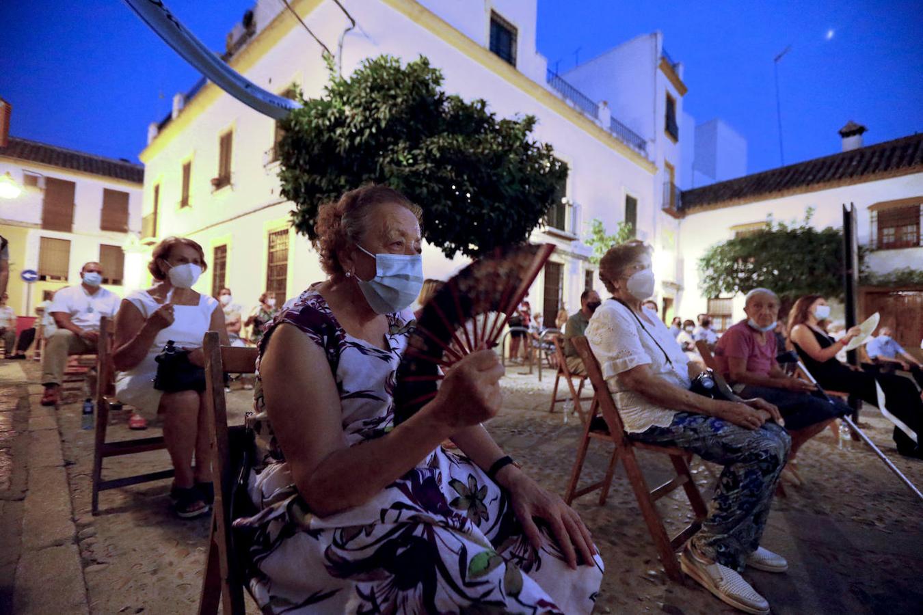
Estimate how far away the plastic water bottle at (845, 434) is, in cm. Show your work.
Edges: (841, 420), (842, 449)
Real span ≈ 27.7 cm
Span in pixels = √((842 − 841)² + (449 − 420)²) = 29 px
Focal length ≈ 430 px
Distance from the camera = focal length × real span ÷ span in pixels = 430 × 27.7 ÷ 29 = 410.7 cm
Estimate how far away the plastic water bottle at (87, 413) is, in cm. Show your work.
Edges: (88, 397), (87, 429)
Real span ≈ 26.2 cm
Span in pixels = √((88 − 87)² + (429 − 397)²) = 32 px
Distance from the camera = focal length × real span ÷ span in pixels = 430 × 26.2 ÷ 32 = 352.1 cm
